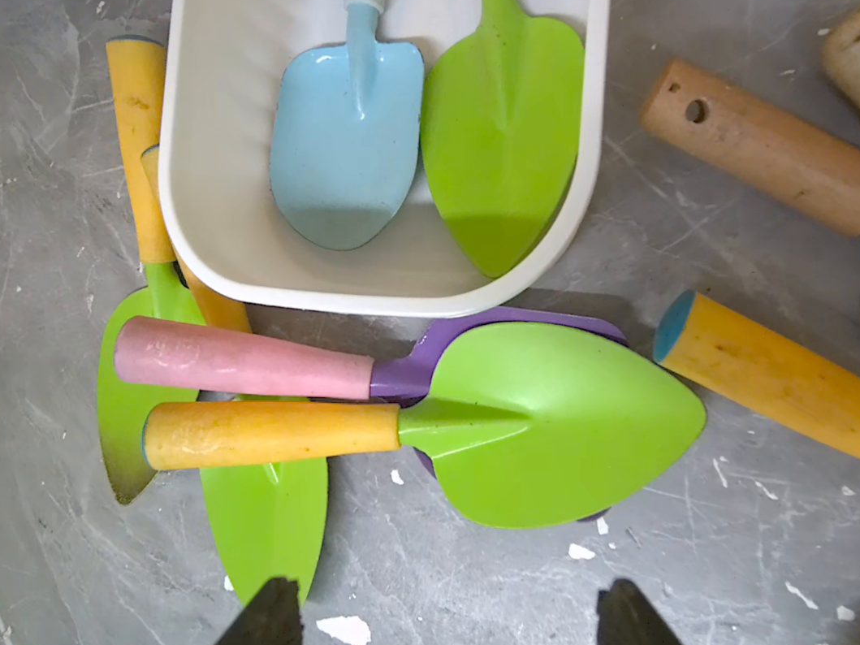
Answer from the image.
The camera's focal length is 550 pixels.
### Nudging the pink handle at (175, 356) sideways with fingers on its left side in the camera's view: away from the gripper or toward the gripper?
toward the gripper

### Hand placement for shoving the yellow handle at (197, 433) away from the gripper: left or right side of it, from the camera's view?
right

